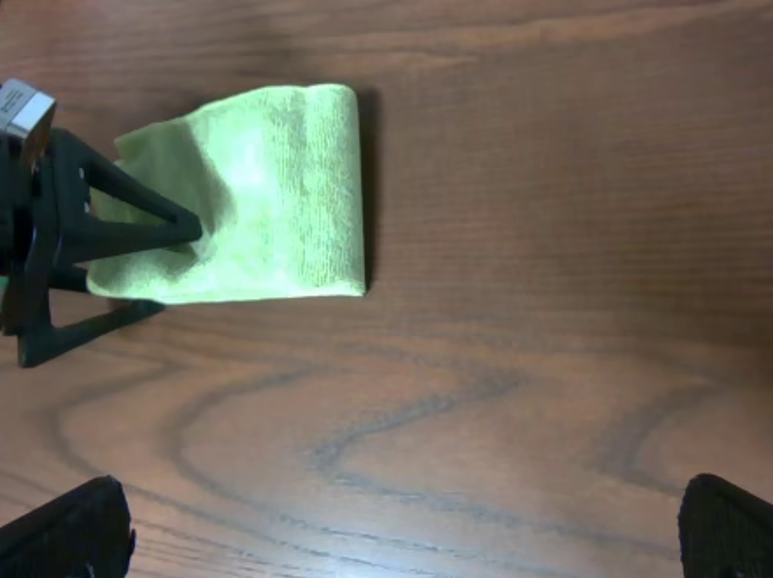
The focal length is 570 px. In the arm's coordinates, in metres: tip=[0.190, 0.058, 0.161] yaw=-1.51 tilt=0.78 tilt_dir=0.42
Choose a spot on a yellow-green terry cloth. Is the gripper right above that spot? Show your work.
Yellow-green terry cloth: pixel (253, 160)
Where the gripper would land: (521, 498)
Error right in the image ≈ -0.125 m
Error up in the image ≈ 0.168 m
Image right, in the arm's axes = (cos(yaw), sin(yaw)) = (cos(-1.51), sin(-1.51)) = (0.061, -0.998)
Image up, in the arm's axes = (-sin(yaw), cos(yaw)) = (0.998, 0.061)
Move = error right · image right + error up · image up = -0.125 · (0.061, -0.998) + 0.168 · (0.998, 0.061) = (0.160, 0.135) m
Target = tip + move = (0.190, 0.058) + (0.160, 0.135) = (0.350, 0.193) m
Length of the move = √(0.160² + 0.135²) = 0.209 m
Lined up (within 0.02 m)? 0.209 ≥ 0.02, so no
